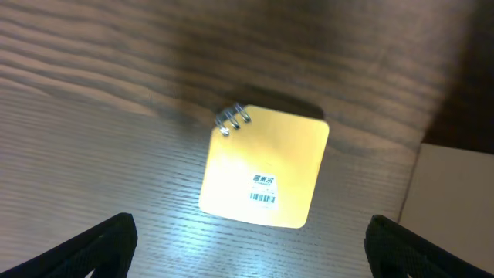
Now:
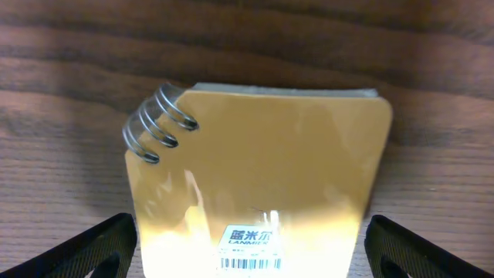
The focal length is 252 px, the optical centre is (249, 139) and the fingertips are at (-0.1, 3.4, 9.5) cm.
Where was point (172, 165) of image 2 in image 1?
[235, 138]
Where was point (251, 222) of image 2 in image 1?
[264, 171]
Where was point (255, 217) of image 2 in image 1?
[267, 170]
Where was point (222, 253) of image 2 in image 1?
[248, 189]
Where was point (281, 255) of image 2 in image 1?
[275, 194]
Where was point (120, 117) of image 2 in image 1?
[203, 110]
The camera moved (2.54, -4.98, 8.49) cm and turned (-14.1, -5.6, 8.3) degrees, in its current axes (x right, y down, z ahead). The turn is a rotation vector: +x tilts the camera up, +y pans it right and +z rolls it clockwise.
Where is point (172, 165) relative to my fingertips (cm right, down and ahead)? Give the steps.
Same point in image 1: (235, 138)
Lens distortion: small
Without the rotation = (235, 138) rotated by (14.1, 5.6, -8.3) degrees = (255, 75)
Shift in y = 75 - 165 = -90 px
Pixels from centre = 75 - 139 = -64 px
Depth = (focal length * move down - pixels from centre * move ahead) / shift = (252 * (-4.98) - (-64) * 8.49) / (-90) = (-1254.96 - (-543.36)) / (-90) = -711.6 / (-90) = 7.9 cm
Right of the camera = (x - centre x) * depth / focal length = (172 - 249) * 7.9 / 252 = -2.4 cm
Down from the camera = (y - centre y) * depth / focal length = (165 - 139) * 7.9 / 252 = 0.8 cm
Offset = (right, down, depth) - fingertips = (-2.4, 0.8, 7.9) - (-0.1, 3.4, 9.5) = (-2.3, -2.6, -1.6) cm
Between the fingers? no
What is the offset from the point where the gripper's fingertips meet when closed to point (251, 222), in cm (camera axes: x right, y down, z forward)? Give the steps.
Same point in image 1: (264, 171)
Lens distortion: small
Without the rotation = (264, 171) rotated by (14.1, 5.6, -8.3) degrees = (289, 104)
Shift in y = 104 - 222 = -118 px
Pixels from centre = 104 - 139 = -35 px
Depth = (focal length * move down - pixels from centre * move ahead) / shift = (252 * (-4.98) - (-35) * 8.49) / (-118) = (-1254.96 - (-297.15)) / (-118) = -957.81 / (-118) = 8.1 cm
Right of the camera = (x - centre x) * depth / focal length = (251 - 249) * 8.1 / 252 = 0.1 cm
Down from the camera = (y - centre y) * depth / focal length = (222 - 139) * 8.1 / 252 = 2.7 cm
Offset = (right, down, depth) - fingertips = (0.1, 2.7, 8.1) - (-0.1, 3.4, 9.5) = (0.2, -0.7, -1.4) cm
Between the fingers? maybe
